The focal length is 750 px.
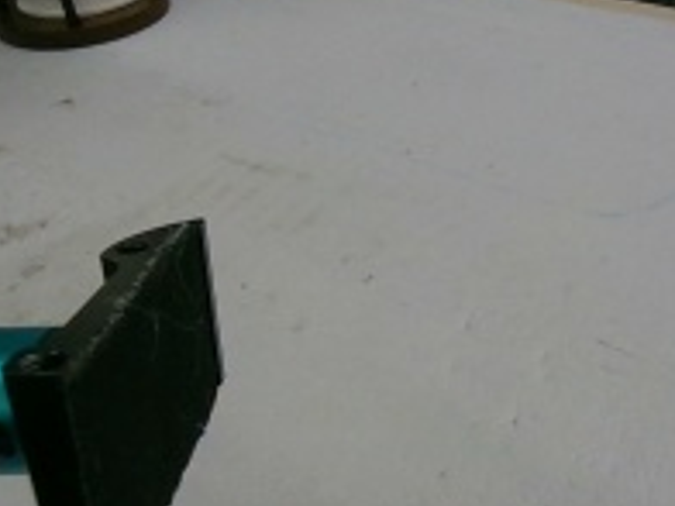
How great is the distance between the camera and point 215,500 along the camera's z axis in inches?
7.87

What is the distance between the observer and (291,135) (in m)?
0.35

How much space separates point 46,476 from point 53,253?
23.7 centimetres

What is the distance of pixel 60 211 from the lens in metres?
0.32

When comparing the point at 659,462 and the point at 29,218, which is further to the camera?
the point at 29,218

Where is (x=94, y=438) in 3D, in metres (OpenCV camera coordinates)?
(-0.024, 0.019, 0.078)

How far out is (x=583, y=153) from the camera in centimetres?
31.6

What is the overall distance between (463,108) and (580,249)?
118mm

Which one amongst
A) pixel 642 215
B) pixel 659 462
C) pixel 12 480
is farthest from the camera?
pixel 642 215

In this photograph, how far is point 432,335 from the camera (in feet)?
0.79

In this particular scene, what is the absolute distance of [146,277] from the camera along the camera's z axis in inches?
3.71

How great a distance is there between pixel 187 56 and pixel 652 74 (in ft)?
0.83

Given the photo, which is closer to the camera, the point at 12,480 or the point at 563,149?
the point at 12,480

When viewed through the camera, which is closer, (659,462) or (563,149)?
(659,462)

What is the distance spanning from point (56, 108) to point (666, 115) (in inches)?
11.81

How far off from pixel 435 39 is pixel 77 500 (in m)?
0.39

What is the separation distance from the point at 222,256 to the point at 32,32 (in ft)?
0.83

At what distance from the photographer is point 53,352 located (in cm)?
7.7

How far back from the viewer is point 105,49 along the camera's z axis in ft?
1.50

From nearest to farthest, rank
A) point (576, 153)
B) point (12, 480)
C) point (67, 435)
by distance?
point (67, 435) < point (12, 480) < point (576, 153)

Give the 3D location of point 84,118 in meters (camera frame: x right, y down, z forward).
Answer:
(-0.123, -0.065, 0.389)

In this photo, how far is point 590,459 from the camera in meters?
0.19

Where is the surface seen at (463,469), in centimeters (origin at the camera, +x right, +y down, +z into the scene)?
(3.4, 5.9, 19.7)
